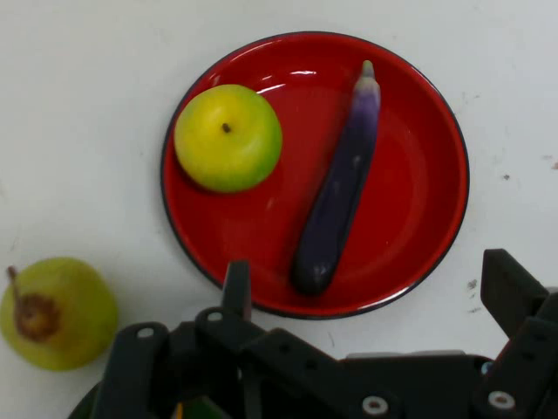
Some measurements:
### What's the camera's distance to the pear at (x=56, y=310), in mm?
approx. 326 mm

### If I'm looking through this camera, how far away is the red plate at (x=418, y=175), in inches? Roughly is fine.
approx. 17 in

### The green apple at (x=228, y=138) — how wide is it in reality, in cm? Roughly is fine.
approx. 8 cm

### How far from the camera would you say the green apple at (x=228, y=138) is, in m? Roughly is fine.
approx. 0.39 m

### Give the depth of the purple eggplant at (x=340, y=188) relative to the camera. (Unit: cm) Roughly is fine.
approx. 40 cm

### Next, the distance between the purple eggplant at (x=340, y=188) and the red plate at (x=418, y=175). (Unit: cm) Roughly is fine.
approx. 8 cm

